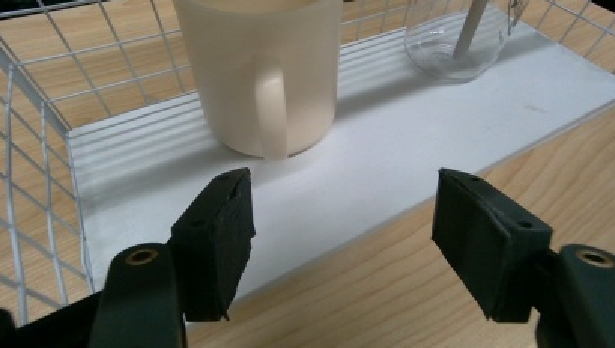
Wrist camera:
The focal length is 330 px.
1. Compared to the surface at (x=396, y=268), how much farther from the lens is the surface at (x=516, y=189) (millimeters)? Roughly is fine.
32
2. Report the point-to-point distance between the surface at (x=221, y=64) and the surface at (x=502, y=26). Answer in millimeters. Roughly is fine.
181
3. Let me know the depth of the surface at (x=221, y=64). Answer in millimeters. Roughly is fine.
147
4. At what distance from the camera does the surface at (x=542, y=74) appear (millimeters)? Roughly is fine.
257
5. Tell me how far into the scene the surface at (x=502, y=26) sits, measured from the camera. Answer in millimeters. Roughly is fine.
207
